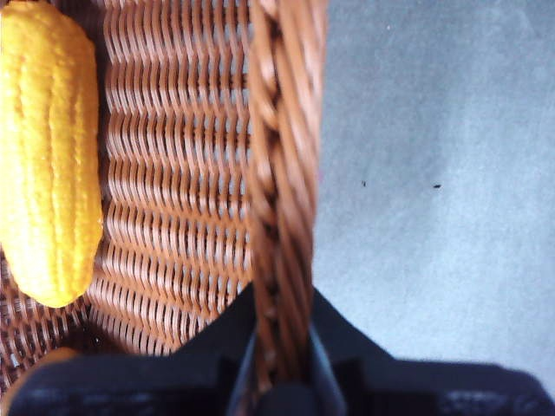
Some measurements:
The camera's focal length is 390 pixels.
Tell me which of the spot at (x=319, y=222) and the spot at (x=140, y=351) sits nearer to the lens.
Answer:
The spot at (x=140, y=351).
So how far away from us is the spot at (x=475, y=355) in this picture?
Answer:
31.4 cm.
does the spot at (x=42, y=183) sit closer to the lens than the spot at (x=442, y=290) does
Reply YES or NO.
Answer:
YES.
If I'm looking through this camera, how far away is the spot at (x=32, y=201)?
Answer:
18.9 cm.
